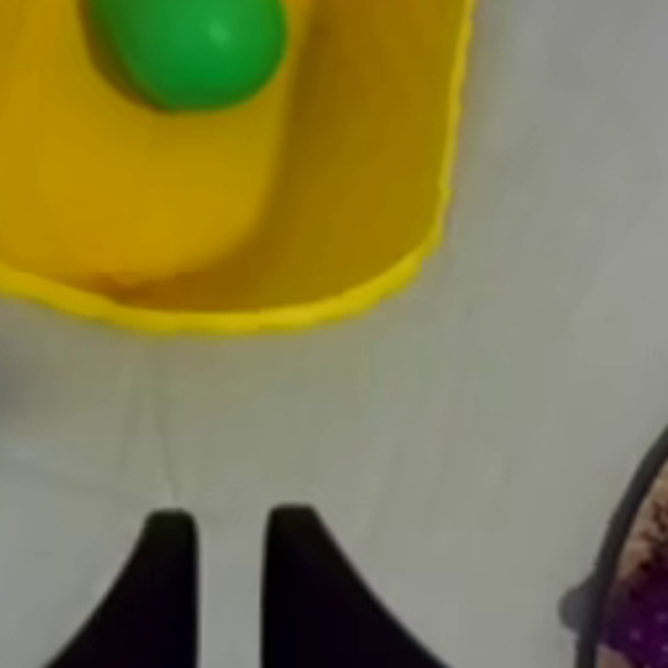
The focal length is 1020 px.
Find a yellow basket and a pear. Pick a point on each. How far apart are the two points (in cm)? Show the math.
Yellow basket: pixel (239, 221), depth: about 42.3 cm
Pear: pixel (184, 6), depth: about 37.1 cm
Difference in the image plane: about 8.0 cm
Depth difference = 42.3 - 37.1 = 5.2 cm
Total distance = sqrt(difference in the image plane^2 + depth difference^2) = sqrt(8.0^2 + 5.2^2) = 9.5 cm
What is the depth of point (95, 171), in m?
0.419
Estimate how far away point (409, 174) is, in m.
0.340
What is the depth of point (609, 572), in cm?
43.1
